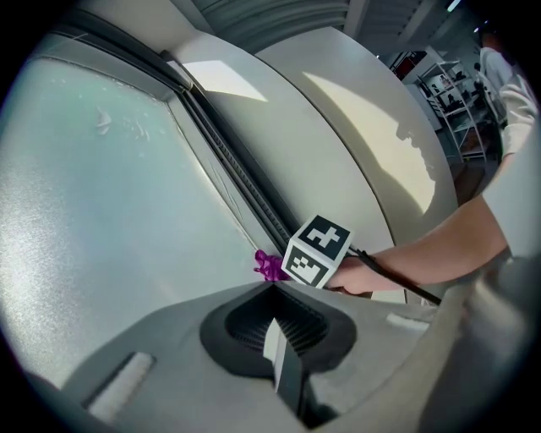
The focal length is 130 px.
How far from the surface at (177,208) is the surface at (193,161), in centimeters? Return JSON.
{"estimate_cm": 13.6}
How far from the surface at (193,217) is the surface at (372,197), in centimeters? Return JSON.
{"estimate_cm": 52.5}
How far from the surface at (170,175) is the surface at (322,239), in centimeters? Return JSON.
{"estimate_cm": 39.3}
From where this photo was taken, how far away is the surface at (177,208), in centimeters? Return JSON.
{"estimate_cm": 29.2}
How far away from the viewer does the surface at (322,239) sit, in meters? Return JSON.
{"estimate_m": 0.166}
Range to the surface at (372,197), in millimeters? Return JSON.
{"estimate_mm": 338}
